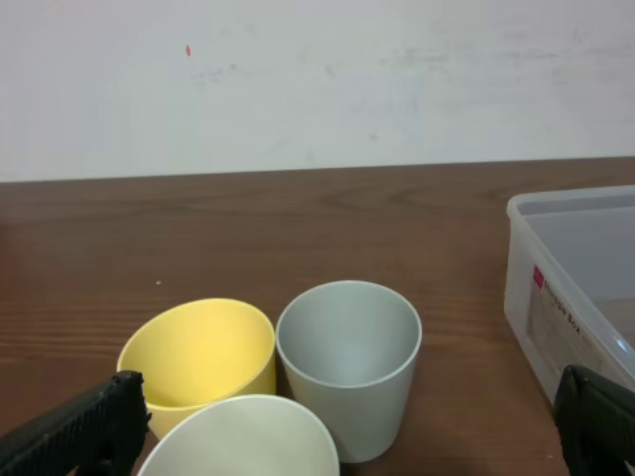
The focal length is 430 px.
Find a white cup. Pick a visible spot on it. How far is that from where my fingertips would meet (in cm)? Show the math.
Where the fingertips would meet: pixel (338, 390), depth: about 9.5 cm
White cup: pixel (254, 435), depth: about 19.1 cm
Ahead = object depth - fingertip depth = 19.1 - 9.5 = 9.6 cm
Right of the fingertips: about -3.8 cm
Down from the fingertips: about 5.4 cm
Total distance = sqrt(ahead^2 + right^2 + down^2) = sqrt(9.6^2 + (-3.8)^2 + 5.4^2) = 11.7 cm
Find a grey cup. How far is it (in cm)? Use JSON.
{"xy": [348, 324], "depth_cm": 26.7}
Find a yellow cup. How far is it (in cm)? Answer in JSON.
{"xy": [199, 351], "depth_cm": 25.5}
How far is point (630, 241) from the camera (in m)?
0.32
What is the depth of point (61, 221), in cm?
51.3
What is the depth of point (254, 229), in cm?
47.4
